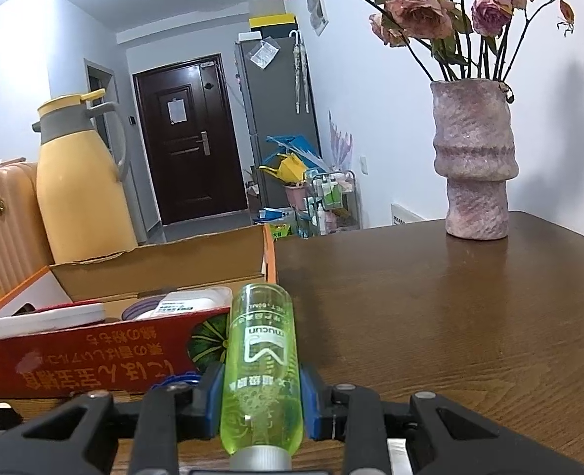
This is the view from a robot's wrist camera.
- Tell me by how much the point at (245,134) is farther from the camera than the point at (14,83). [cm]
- 227.1 cm behind.
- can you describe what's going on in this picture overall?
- it's an indoor room seen from just above a dark wooden table, with dark gripper fingers at the bottom edge around an upright bottle of green liquid. behind that there's a box with some items in it and a yellowish jug, and a vase of flowers stands on the right. a door and a tall grey cabinet are at the back of the room.
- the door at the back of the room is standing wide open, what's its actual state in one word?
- closed
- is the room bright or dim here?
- bright and evenly lit
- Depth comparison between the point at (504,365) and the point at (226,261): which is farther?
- That would be the point at (226,261).
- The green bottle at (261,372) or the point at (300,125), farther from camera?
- The more distant is the point at (300,125).
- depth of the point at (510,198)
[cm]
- 70.3 cm.
